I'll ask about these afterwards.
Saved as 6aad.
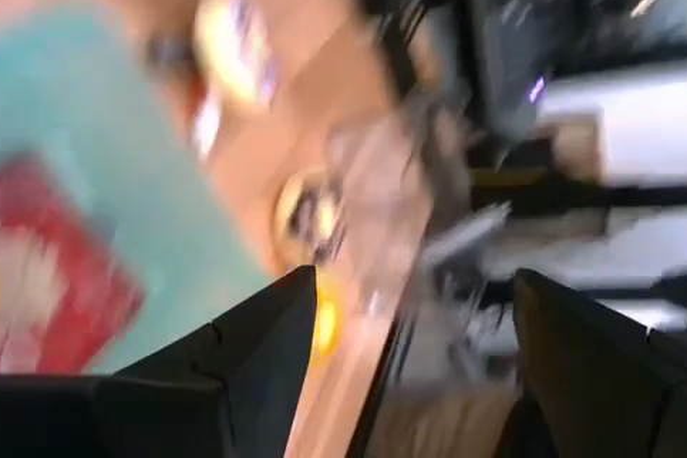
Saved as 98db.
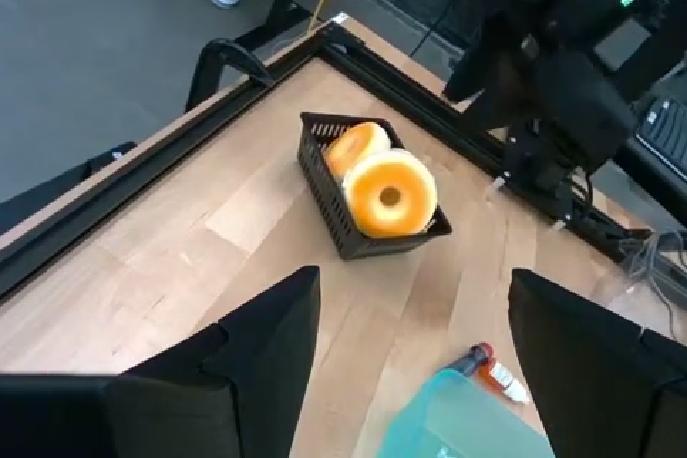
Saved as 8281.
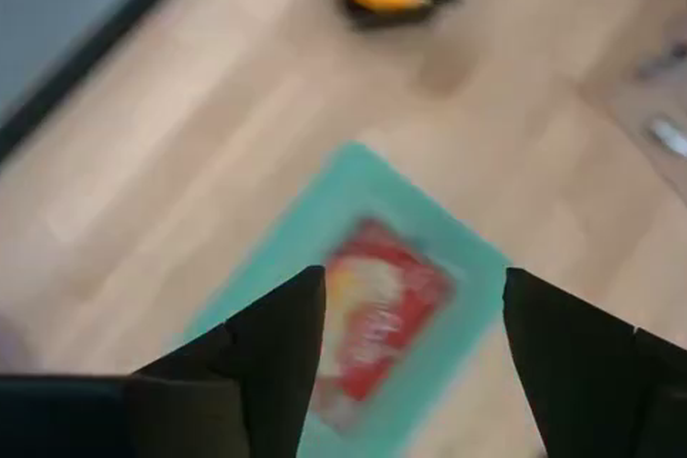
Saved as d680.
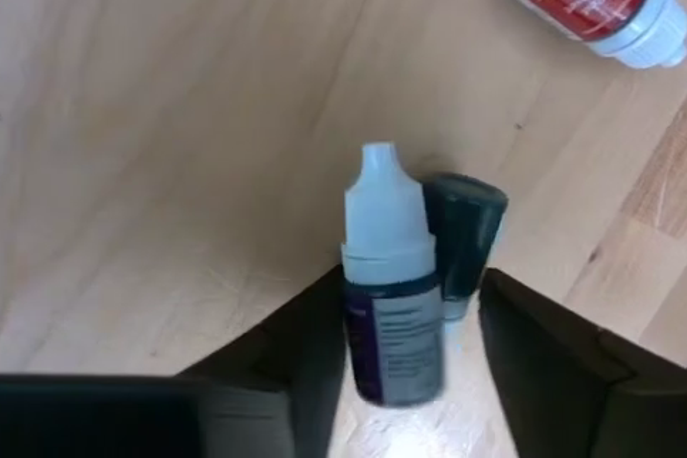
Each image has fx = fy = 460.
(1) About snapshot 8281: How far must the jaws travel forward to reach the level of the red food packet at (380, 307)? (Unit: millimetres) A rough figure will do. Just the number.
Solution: 259
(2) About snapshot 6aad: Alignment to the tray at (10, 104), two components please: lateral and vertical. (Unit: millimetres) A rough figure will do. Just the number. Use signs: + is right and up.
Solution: -189, +26
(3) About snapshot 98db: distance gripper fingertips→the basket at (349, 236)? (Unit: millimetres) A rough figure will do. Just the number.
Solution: 303
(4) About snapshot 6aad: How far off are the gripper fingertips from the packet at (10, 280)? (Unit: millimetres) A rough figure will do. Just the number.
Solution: 211
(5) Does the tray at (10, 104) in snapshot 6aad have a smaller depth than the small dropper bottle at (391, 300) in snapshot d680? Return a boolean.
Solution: False
